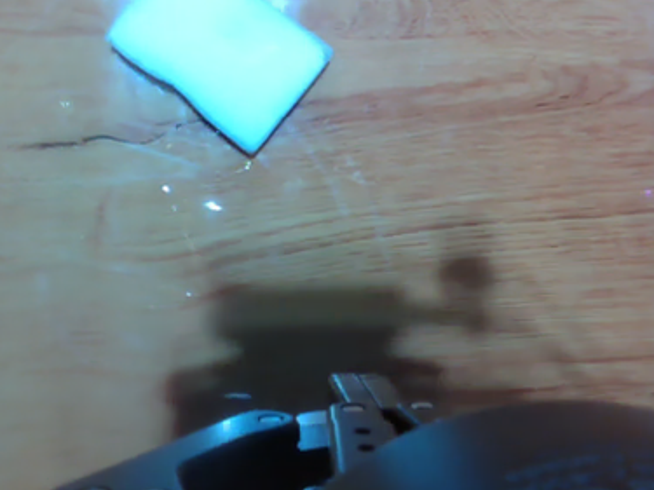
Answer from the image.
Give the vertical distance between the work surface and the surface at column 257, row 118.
approximately 2.9 centimeters
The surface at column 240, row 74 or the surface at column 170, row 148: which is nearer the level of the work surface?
the surface at column 170, row 148
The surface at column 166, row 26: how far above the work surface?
approximately 2.7 centimeters
